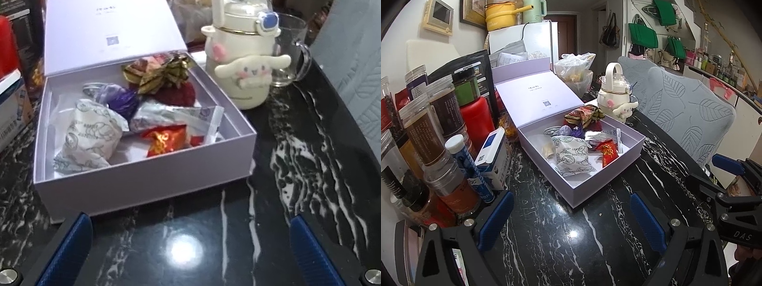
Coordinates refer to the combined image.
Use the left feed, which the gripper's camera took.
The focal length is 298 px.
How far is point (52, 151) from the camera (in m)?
0.33
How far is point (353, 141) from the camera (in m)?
0.37
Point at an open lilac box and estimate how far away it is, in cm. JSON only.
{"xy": [149, 175], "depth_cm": 27.3}
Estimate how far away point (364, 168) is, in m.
0.33
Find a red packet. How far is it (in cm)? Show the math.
Location: (166, 138)
Endpoints: (149, 143), (188, 133)
Size in the image = sqrt((188 - 149)^2 + (143 - 133)^2) = 40 px
Real size ≈ 4.4 cm
Distance from the camera = focal length * real size / size in the image = 298 * 4.4 / 40 = 32.8 cm
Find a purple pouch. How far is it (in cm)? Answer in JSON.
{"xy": [120, 100], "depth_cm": 34.0}
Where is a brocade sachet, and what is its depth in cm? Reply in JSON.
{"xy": [157, 71], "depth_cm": 34.8}
